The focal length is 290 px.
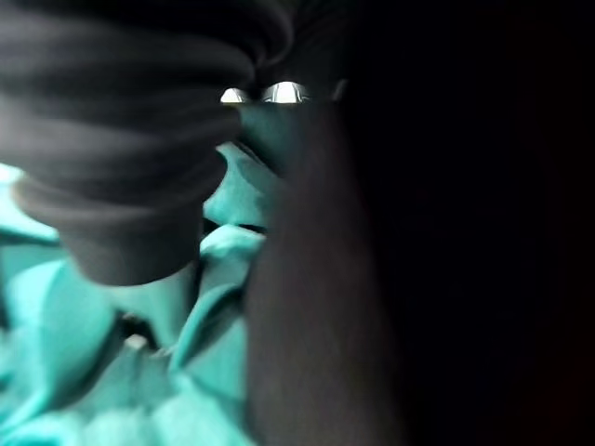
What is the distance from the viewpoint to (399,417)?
2.74 inches

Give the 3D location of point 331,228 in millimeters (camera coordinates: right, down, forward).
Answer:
(13, -3, 79)

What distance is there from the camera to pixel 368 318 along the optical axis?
74 millimetres

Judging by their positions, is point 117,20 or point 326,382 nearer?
point 117,20

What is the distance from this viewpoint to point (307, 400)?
6.9cm

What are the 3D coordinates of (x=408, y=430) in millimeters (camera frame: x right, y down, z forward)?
(30, 46, 70)

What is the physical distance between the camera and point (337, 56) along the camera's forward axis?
0.082 metres

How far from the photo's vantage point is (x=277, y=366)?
0.073 meters

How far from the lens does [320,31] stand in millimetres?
76

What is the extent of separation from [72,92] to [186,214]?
2.9 cm

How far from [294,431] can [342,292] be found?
0.111 ft

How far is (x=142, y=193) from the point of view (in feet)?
0.197

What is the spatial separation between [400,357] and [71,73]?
9.0 centimetres

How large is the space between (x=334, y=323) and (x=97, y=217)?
0.058m

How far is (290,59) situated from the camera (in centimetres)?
7.9

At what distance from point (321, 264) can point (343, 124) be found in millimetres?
42

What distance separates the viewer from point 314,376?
0.069 meters

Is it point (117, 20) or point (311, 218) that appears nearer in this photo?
point (117, 20)

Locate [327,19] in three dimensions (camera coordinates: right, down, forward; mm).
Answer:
(12, -56, 76)

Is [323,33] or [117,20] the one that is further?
[323,33]
